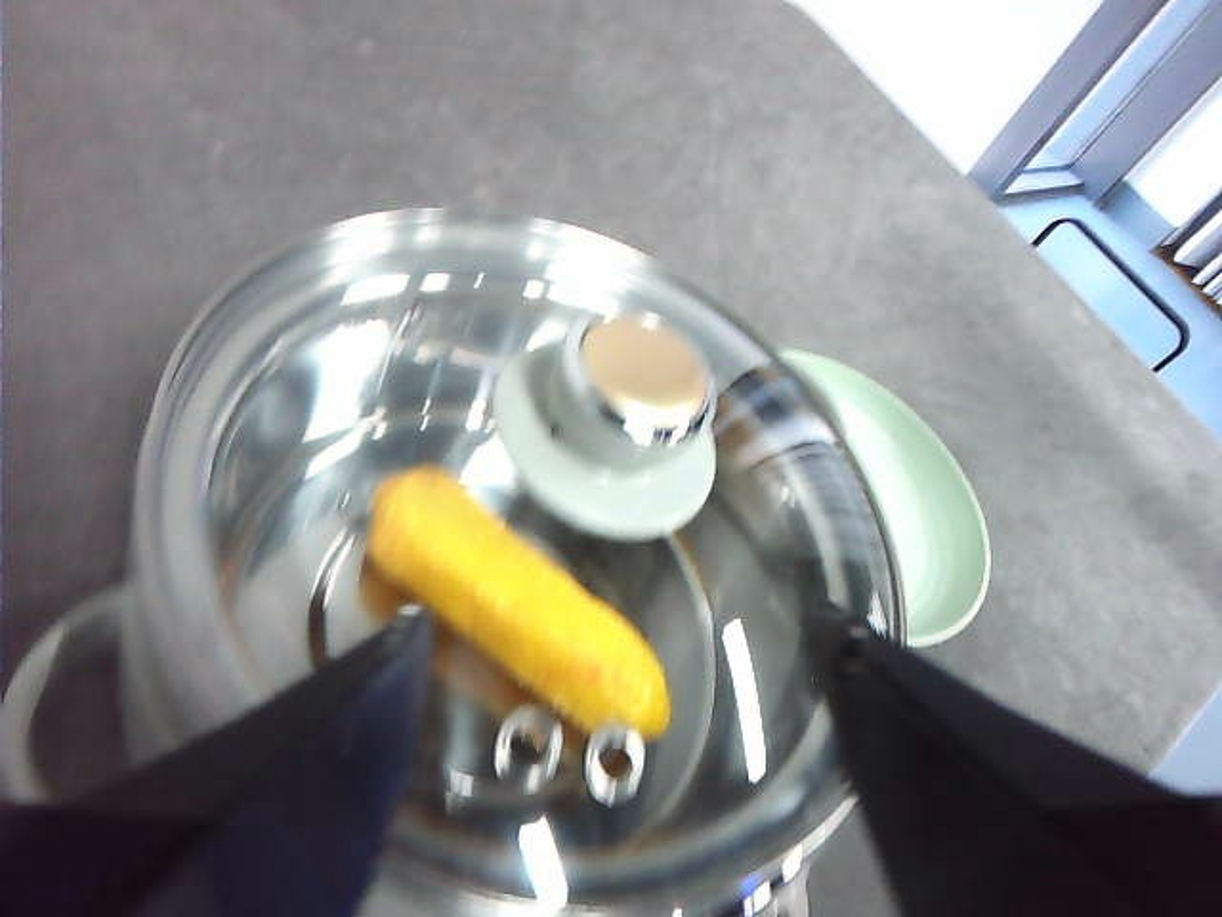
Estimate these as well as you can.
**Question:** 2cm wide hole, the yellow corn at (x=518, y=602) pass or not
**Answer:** Nope.

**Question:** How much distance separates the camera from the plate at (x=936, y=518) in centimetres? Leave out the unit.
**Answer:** 54.9

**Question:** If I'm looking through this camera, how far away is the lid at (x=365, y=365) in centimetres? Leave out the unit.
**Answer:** 30.7

